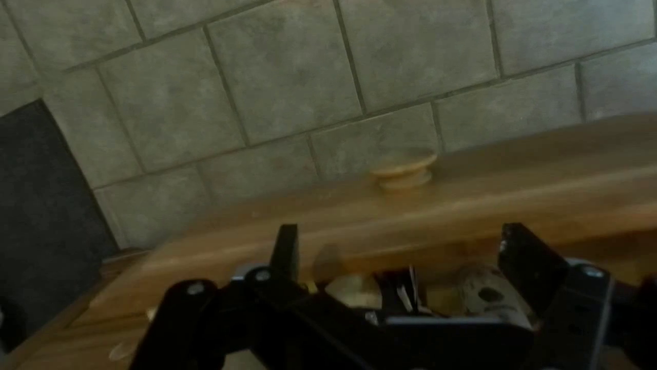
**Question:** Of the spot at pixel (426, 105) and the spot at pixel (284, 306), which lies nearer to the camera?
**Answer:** the spot at pixel (284, 306)

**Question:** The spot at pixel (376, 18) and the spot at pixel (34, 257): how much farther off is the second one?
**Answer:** 13.3 inches

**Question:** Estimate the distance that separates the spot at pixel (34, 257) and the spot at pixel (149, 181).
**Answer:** 19.6 inches

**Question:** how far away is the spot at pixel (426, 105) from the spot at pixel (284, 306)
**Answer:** 33.0 inches

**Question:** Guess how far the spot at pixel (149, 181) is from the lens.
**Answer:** 40.3 inches

